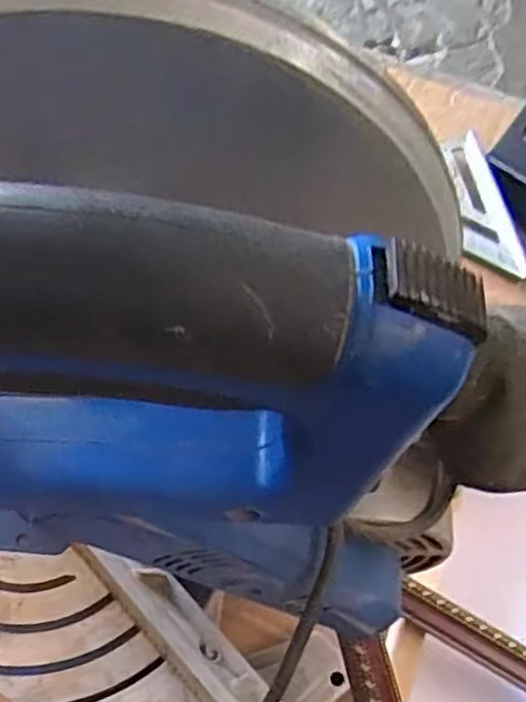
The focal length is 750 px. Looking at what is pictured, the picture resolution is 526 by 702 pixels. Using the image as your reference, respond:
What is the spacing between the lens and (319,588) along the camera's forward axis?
323mm

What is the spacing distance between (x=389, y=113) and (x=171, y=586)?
0.330m

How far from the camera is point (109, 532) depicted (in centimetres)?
27.5

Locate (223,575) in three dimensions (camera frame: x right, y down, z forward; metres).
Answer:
(-0.018, 0.099, 0.320)

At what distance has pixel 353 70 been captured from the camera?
0.238 metres

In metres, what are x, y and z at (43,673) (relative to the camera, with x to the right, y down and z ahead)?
(-0.142, 0.209, 0.443)

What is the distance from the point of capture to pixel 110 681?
44.6cm

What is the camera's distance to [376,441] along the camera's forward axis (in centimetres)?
19.2

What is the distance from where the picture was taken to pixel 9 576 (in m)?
0.475

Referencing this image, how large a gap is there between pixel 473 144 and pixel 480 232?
0.108m

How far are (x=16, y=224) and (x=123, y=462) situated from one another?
97 millimetres

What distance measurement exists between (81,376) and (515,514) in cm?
52.9

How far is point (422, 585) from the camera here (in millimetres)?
535

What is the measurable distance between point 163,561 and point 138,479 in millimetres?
103

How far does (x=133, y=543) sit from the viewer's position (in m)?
0.289

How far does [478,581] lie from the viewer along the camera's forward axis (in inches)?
23.06

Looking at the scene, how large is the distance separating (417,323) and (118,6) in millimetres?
121

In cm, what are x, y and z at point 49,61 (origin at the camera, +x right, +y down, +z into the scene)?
(-6.0, -7.7, 21.7)
